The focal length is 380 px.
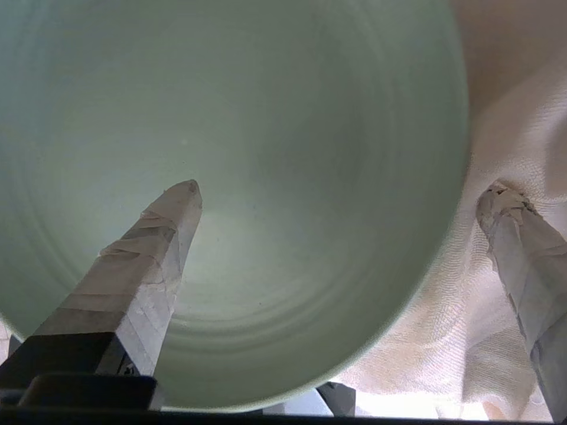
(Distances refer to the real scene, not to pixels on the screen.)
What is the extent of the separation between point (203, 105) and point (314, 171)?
0.192ft

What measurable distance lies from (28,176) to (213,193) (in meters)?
0.076

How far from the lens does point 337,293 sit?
6.06 inches

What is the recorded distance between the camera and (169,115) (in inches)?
6.99

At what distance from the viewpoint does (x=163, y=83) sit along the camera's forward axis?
176mm

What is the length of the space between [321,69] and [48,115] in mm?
121

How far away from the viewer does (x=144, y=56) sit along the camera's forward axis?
0.569 feet

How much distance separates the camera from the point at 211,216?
17.1 cm

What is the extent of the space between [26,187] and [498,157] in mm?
192

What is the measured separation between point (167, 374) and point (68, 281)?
59 millimetres

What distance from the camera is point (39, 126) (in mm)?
170

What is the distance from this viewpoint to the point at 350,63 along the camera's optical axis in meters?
0.141

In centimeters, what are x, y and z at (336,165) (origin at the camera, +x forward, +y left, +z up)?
(16.3, -2.3, 2.0)

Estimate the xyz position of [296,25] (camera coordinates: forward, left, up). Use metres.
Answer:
(0.145, -0.005, 0.072)

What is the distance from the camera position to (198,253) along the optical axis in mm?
171

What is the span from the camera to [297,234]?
168 mm

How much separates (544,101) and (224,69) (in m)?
0.129

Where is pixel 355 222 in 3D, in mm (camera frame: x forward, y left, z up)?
(162, -31, -4)
